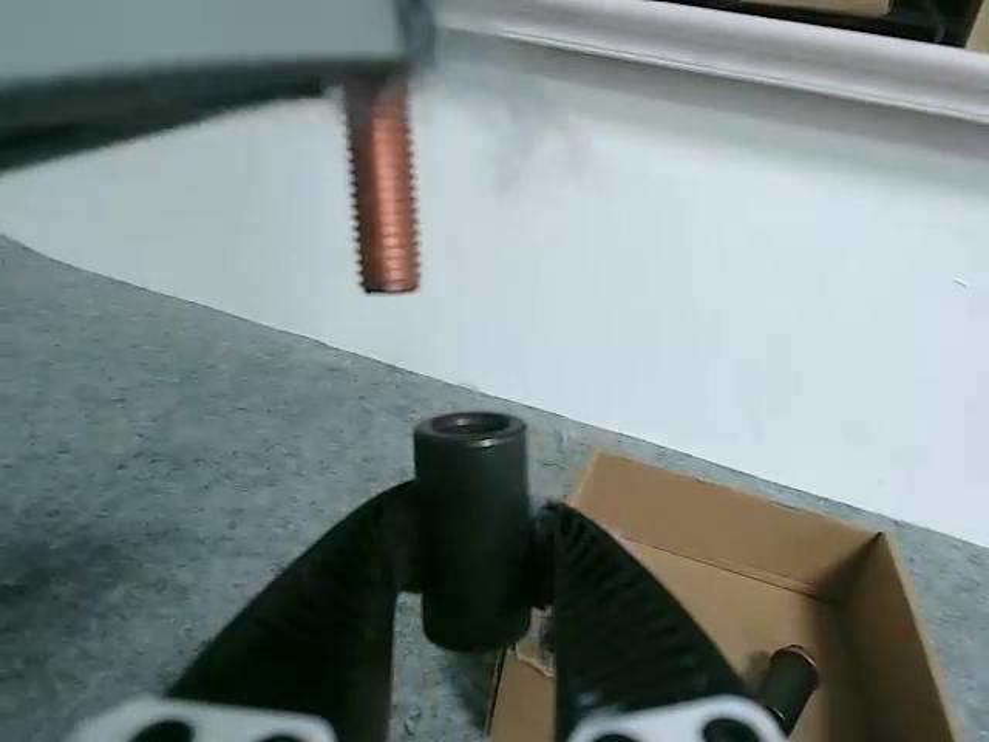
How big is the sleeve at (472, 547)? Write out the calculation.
Real span ~ 4.1 cm
Endpoints: (472, 411), (472, 650)
Span in pixels = 650 - 411 = 239 px
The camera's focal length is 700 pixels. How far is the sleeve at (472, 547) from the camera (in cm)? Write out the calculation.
Distance from the camera = focal length * real span / span in pixels = 700 * 4.1 / 239 = 12.0 cm
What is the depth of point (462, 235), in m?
0.530
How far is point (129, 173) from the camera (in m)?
0.596
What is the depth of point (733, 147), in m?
0.458
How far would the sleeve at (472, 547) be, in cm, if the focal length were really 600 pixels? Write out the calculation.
Distance from the camera = focal length * real span / span in pixels = 600 * 4.1 / 239 = 10.3 cm
